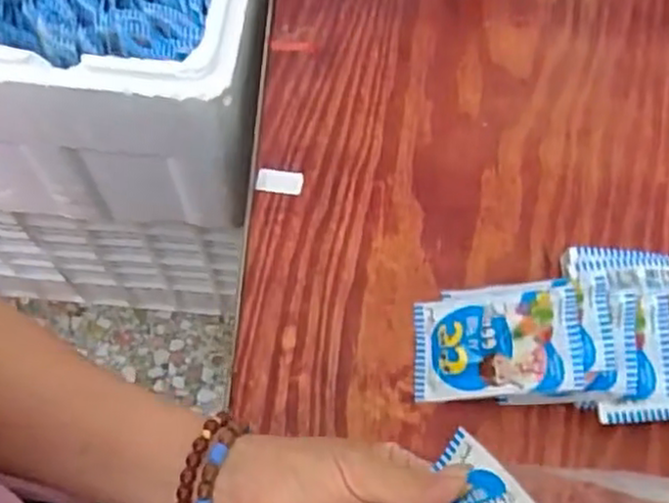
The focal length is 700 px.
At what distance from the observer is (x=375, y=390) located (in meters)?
0.448

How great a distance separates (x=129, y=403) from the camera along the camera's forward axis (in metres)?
0.370

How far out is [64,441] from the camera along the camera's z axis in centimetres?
35.9

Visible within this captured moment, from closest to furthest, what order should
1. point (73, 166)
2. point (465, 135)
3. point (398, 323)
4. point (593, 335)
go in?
point (593, 335) < point (398, 323) < point (465, 135) < point (73, 166)

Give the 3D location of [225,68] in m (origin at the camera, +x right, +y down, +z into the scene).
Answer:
(-0.080, -0.135, 0.518)

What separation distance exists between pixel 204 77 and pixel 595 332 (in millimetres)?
317

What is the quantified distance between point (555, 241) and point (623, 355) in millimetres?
108

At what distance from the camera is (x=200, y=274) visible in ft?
3.186

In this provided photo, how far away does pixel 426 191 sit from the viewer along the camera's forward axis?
50.4cm

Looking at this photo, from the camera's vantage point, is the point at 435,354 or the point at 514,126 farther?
the point at 514,126

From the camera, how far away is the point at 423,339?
0.459m

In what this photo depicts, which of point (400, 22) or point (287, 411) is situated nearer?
point (287, 411)

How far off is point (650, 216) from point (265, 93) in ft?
0.985

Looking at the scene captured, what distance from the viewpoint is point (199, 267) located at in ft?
3.100

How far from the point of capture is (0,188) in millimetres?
660

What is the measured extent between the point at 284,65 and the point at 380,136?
9.8 centimetres

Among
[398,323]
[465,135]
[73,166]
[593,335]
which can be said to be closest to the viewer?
[593,335]

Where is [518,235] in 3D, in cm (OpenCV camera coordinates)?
(13.0, -1.1, 49.6)

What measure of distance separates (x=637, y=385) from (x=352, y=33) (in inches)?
13.19

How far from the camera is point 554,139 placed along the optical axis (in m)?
0.527

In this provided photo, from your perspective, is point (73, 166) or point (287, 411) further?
point (73, 166)

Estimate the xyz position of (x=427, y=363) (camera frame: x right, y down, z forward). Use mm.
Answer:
(60, 72, 451)

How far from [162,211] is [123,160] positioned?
8.5 centimetres
